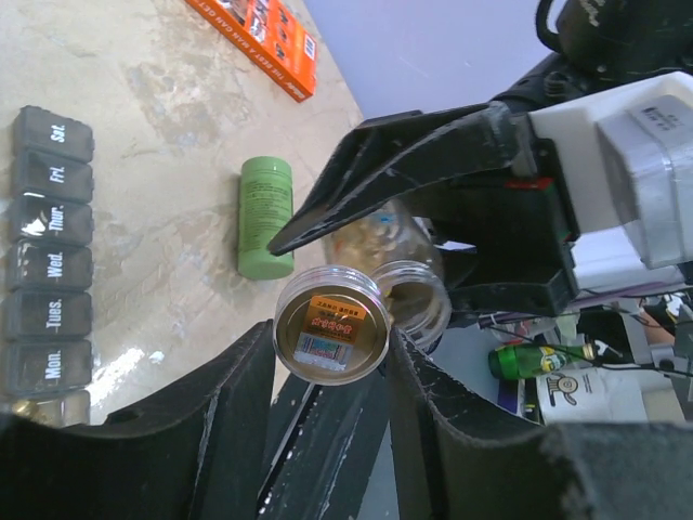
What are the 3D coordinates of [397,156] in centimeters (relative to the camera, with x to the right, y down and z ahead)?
(1.8, -4.4, 17.2)

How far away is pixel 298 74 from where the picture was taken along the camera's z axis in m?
0.510

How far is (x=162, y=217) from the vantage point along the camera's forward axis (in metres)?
0.334

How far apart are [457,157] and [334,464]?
35.0 cm

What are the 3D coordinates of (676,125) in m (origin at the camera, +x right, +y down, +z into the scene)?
(0.090, -0.039, 0.117)

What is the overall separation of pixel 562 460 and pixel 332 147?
1.895ft

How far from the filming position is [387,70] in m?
0.690

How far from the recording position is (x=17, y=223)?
233mm

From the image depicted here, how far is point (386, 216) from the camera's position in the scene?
0.192 metres

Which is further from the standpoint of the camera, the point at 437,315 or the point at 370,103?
the point at 370,103

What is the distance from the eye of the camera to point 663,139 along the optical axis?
0.115 m

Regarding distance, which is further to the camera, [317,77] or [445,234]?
[317,77]

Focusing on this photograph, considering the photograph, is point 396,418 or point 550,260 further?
point 550,260

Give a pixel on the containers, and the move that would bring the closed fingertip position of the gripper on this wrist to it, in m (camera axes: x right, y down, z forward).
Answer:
(49, 261), offset (-0.166, -0.025, 0.090)

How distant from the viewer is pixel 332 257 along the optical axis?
192 millimetres

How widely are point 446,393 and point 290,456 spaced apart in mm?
331

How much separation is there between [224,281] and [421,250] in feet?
0.776

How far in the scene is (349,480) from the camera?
421 mm
